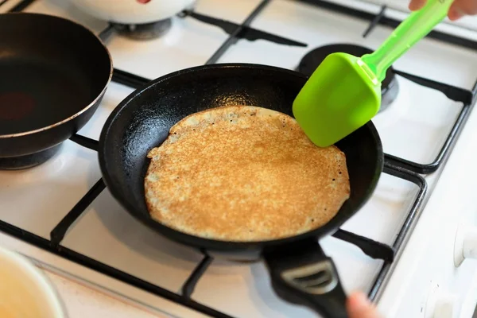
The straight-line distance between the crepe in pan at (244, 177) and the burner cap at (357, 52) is 0.213m.
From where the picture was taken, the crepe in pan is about 0.704m away.
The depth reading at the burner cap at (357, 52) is 0.839m.
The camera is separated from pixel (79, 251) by 0.674m.
